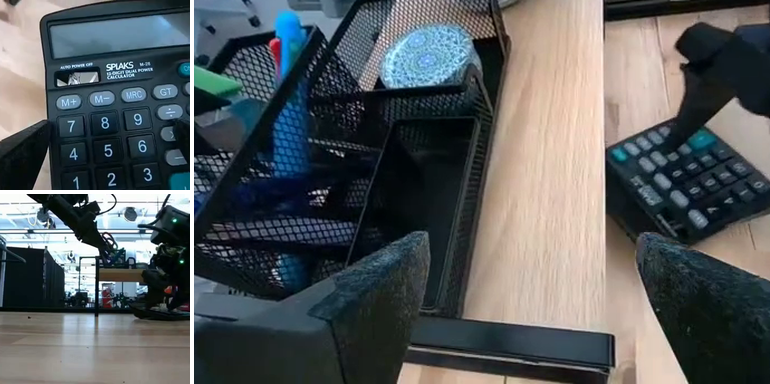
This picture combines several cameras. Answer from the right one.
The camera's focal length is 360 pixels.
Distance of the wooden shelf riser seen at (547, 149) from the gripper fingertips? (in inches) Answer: roughly 4.6 in
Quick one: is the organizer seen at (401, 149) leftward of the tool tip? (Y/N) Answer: Y
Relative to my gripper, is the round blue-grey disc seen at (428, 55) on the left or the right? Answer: left
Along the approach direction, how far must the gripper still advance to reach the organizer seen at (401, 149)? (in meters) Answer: roughly 0.114 m
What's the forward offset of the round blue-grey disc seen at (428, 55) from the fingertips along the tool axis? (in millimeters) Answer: roughly 140 mm
